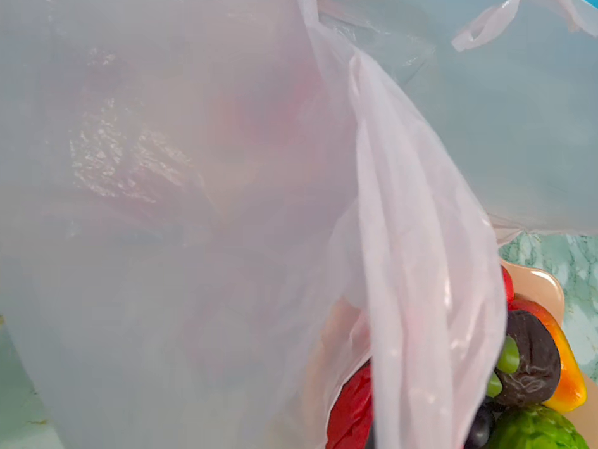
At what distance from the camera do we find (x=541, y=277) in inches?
12.63

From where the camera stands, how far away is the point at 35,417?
0.790 ft

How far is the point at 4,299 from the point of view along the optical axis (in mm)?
236

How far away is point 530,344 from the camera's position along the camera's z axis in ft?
0.831

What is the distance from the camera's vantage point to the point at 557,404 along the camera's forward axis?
27.9 cm

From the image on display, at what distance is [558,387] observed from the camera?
0.906 ft

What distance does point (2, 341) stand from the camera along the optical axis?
0.247 metres

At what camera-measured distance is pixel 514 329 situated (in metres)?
0.255

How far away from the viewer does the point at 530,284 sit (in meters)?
0.322
